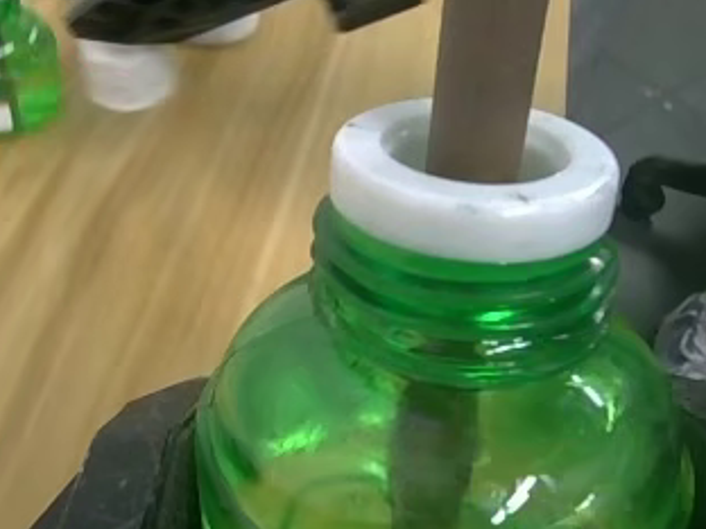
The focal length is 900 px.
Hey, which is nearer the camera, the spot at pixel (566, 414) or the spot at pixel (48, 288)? spot at pixel (566, 414)
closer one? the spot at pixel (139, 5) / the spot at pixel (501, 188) spot at pixel (501, 188)
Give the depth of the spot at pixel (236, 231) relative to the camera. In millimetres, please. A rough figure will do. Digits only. 294
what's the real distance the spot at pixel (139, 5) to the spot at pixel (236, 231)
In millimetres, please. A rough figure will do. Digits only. 77
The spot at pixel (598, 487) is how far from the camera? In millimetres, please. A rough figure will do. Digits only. 69
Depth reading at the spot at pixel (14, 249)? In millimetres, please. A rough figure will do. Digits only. 278
